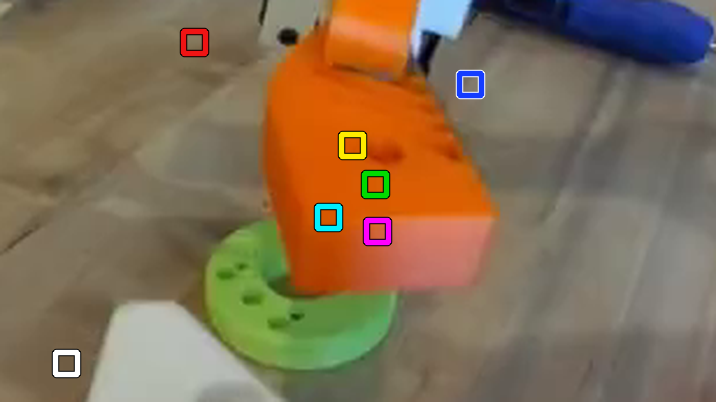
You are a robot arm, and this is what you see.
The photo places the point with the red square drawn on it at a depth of 60.2 centimetres.
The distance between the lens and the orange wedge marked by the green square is 15.8 centimetres.
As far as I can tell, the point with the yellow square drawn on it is 16.8 centimetres from the camera.
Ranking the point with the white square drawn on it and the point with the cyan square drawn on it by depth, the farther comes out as the point with the white square drawn on it.
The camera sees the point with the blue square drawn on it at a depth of 59.1 centimetres.
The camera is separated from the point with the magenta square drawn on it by 15.2 centimetres.
